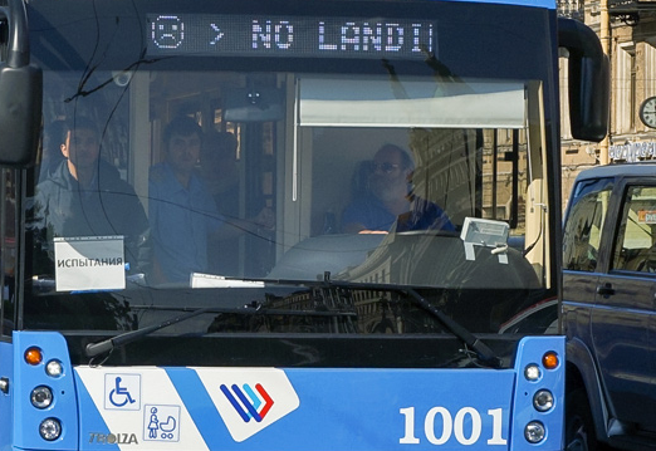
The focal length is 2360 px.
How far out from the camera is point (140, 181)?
31.5 feet

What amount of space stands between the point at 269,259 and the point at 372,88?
869 mm

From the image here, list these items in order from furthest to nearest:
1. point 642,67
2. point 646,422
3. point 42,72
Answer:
point 642,67, point 646,422, point 42,72

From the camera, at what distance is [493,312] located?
9885 millimetres

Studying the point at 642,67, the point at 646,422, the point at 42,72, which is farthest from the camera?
the point at 642,67

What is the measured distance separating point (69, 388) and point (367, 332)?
1.24 meters

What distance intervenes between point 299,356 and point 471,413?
77 centimetres

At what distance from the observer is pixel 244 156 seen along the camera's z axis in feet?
31.8

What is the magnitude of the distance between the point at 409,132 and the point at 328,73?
415mm

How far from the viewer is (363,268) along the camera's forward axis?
9736mm

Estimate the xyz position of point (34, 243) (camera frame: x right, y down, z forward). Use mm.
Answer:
(-1185, 73, 9526)

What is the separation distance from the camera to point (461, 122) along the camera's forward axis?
997 cm

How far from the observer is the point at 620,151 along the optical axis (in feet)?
173

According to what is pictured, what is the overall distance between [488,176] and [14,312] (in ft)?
6.74

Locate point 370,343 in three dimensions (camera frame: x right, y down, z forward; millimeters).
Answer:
(170, 482, 9738)

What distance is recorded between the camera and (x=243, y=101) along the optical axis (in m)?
9.74

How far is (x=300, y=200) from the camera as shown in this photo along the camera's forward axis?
31.7ft

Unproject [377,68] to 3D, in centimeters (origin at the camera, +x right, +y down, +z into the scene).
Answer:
(21, -66, 993)

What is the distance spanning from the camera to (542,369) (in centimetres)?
997

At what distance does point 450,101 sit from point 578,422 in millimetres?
3940

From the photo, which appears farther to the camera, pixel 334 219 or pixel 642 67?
pixel 642 67

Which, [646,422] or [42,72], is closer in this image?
[42,72]
